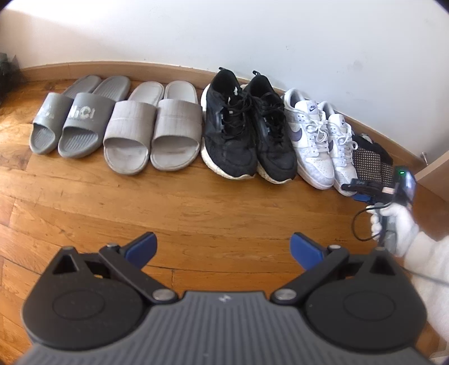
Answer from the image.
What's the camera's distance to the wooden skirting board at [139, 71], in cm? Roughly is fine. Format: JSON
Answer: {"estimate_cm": 45}
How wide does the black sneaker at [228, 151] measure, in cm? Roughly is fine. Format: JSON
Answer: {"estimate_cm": 9}
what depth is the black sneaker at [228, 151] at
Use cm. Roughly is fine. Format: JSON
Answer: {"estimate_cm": 39}
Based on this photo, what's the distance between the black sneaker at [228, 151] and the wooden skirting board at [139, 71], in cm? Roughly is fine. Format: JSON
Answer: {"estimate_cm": 33}
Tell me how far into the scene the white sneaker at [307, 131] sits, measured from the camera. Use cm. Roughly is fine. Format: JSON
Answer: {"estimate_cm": 44}
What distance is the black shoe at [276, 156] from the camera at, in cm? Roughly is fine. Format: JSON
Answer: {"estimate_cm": 42}
